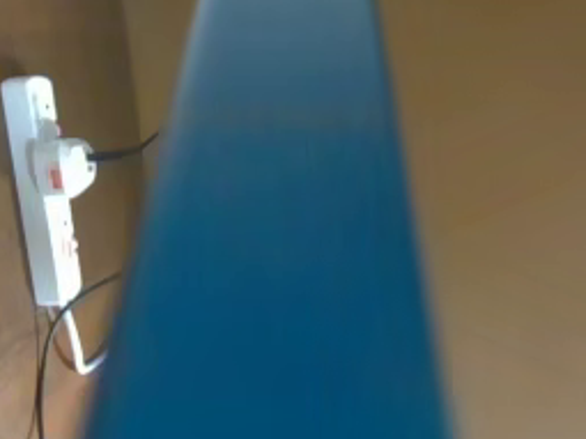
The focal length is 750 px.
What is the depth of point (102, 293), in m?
0.856
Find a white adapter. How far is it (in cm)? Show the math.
Pixel: (47, 155)
Edge pixels: (39, 76), (73, 294)
Size in the image = sqrt((73 - 39)^2 + (294 - 76)^2) = 221 px
True size ≈ 20.3 cm
Depth = focal length * true size / size in the image = 750 * 20.3 / 221 = 68.9 cm
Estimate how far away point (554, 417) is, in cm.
108.7
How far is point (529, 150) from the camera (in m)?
1.002
